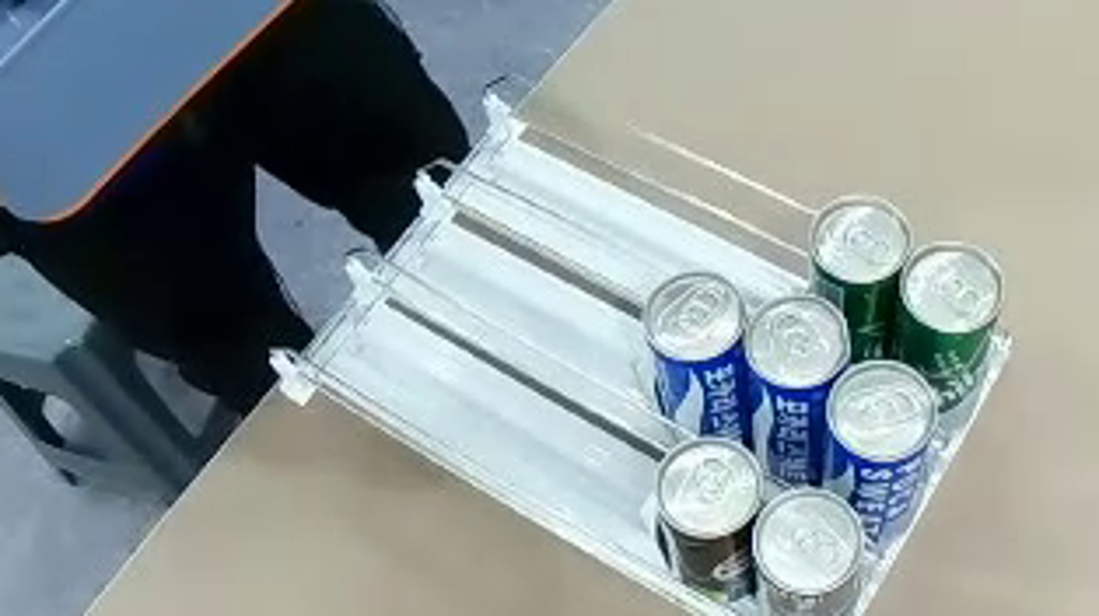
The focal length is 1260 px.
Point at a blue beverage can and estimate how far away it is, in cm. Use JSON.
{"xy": [691, 320], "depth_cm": 61.7}
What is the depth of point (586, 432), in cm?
74.0
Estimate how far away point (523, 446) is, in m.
0.741
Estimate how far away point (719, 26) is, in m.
0.885
